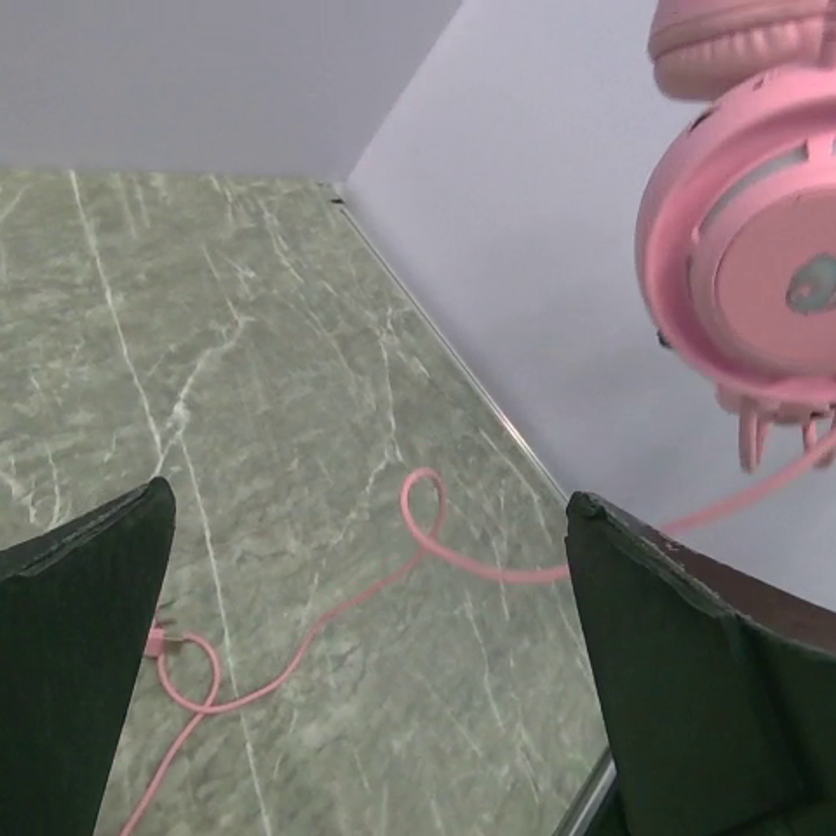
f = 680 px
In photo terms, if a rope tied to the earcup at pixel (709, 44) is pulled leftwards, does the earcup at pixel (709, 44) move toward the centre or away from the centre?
Toward the centre.
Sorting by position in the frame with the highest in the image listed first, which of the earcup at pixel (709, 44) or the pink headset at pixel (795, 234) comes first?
The earcup.
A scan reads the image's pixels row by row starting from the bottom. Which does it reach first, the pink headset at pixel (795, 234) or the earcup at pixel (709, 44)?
The pink headset.
